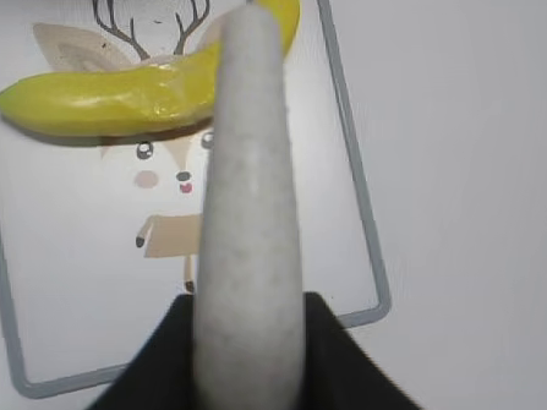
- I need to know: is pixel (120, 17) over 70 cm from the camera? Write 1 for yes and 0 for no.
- 0
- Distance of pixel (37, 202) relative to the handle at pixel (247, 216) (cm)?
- 27.8 cm
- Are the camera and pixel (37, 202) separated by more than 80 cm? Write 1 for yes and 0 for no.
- 0
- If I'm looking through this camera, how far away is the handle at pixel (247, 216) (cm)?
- 9.2 cm
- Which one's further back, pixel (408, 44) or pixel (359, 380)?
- pixel (408, 44)
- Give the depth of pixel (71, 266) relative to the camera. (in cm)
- 33.7 cm
